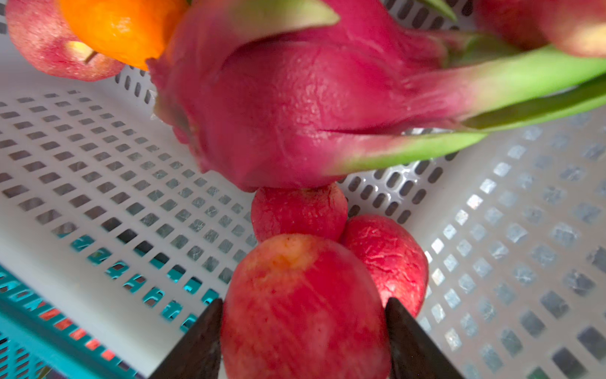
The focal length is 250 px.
How much distance separates the camera from point x=37, y=32? Use centimeters. Leave out the unit. 12.9
Point x=509, y=16: less than 20 cm from camera? Write 1 for yes and 0 for no. 1
How far into the scene is point x=261, y=324, counting from the camera? Use centimeters. Leave out the unit. 7.8
